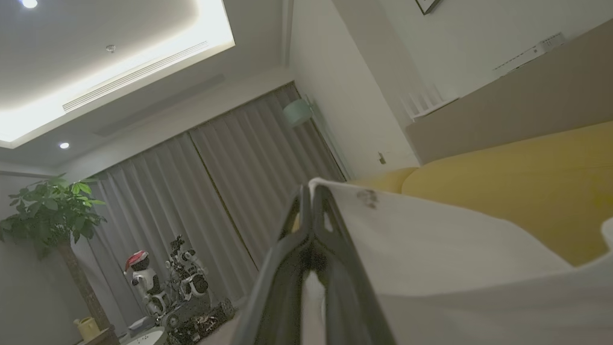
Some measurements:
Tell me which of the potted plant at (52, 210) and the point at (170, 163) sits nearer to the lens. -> The potted plant at (52, 210)
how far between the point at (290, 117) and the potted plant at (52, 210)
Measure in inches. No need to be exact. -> 97 in
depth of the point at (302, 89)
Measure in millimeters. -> 3577 mm
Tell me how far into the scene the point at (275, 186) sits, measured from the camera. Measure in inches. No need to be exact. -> 140 in
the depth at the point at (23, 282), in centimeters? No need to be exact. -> 233 cm
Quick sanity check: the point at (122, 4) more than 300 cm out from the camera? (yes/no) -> No
